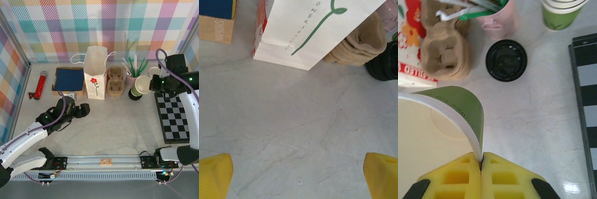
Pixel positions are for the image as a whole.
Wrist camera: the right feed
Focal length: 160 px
How wide should I open the fingers to get around the loose black lid at [505, 60], in centimetres? Number only. 8.9
Along the viewing direction, how far away is the lidless green paper cup at [457, 103], in centimetres? Number only. 9.2
depth of the loose black lid at [505, 60]
I need it in centimetres. Number only. 37.1
Estimate the true distance between the loose black lid at [505, 60] and the lidless green paper cup at [457, 103]. I need it in centimetres. Number only. 30.4
